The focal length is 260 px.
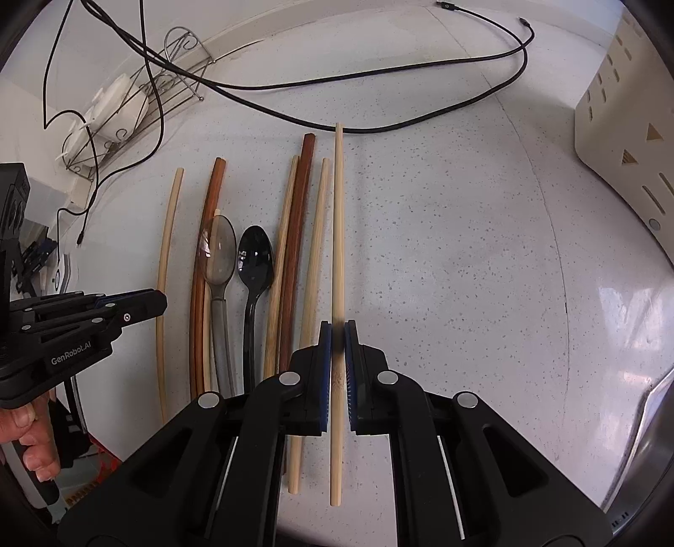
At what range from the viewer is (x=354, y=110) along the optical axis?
0.175 meters

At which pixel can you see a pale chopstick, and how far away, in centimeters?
(338, 219), 14.4 centimeters

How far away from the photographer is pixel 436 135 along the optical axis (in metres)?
0.156

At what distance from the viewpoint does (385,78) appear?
0.574 feet

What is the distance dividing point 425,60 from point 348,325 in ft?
0.766

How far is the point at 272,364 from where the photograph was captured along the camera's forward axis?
0.152 meters

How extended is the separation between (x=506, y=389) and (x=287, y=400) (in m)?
0.131

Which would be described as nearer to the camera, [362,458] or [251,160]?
[362,458]

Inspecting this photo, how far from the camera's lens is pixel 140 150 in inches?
9.98

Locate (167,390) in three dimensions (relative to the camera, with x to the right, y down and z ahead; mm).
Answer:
(-150, 112, 175)

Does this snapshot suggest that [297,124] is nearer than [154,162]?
Yes

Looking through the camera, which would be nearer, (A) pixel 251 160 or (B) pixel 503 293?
(B) pixel 503 293

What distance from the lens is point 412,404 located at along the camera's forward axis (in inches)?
2.53

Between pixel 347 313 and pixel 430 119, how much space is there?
149 mm

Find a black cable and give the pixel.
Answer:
(380, 130)

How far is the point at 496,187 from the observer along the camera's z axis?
14.0 cm

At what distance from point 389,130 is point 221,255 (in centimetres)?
14.7

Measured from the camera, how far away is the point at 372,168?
0.163 meters

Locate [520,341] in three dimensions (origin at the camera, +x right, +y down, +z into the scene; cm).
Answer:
(11.1, 4.5, 12.1)
